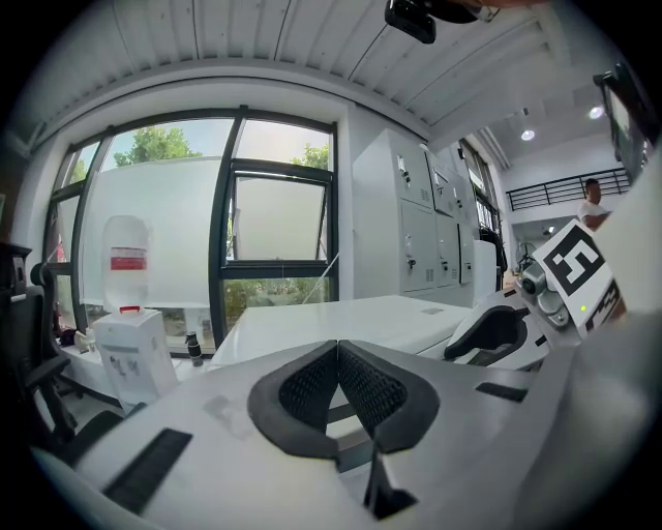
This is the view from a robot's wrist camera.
Can you tell how far point (371, 314) is from the camera (centimetres)? Reply in plain English.

28 centimeters from the camera.

Please report the distance between the lens and point (333, 330). Give it in centimetres. Reply in plain English.

Somewhere near 20 centimeters.

Please estimate how far point (472, 243) lies from point (246, 271). Give it in centimetres. Reply in plain English.

About 171 centimeters, straight-line.

distance camera point (262, 196)
Give it in centimetres. Reply in plain English.

About 119 centimeters.

